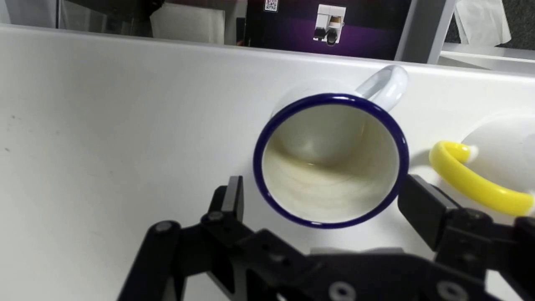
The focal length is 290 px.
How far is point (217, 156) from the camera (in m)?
0.268
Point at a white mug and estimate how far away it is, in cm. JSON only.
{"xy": [331, 155], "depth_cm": 24.5}
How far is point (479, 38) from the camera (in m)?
0.993
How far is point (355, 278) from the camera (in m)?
0.077
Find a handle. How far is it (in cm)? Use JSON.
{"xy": [459, 179], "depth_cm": 17.5}
